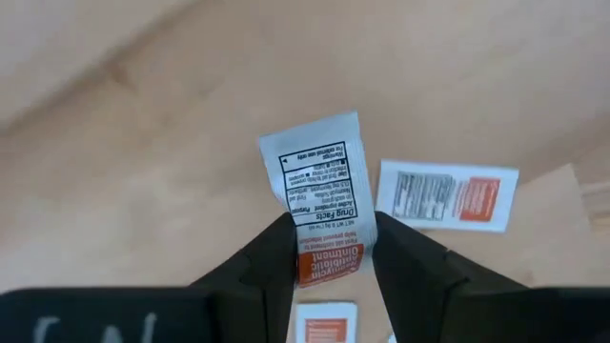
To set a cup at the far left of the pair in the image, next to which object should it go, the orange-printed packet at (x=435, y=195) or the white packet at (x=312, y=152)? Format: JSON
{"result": "the white packet"}
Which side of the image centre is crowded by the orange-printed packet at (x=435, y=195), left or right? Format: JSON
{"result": "right"}
